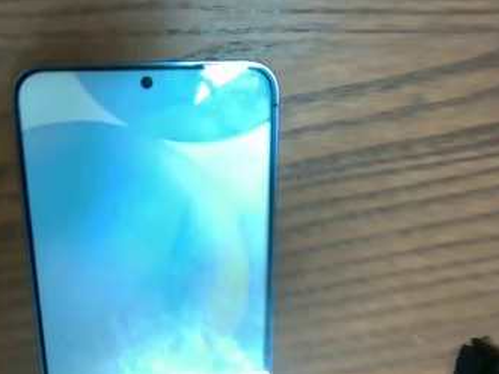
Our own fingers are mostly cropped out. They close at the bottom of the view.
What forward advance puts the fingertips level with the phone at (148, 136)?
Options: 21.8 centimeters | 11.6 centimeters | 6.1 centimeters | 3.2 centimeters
6.1 centimeters
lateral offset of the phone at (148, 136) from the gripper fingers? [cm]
Left by 1.4 centimeters.
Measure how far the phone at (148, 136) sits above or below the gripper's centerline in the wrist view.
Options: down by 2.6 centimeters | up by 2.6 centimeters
up by 2.6 centimeters
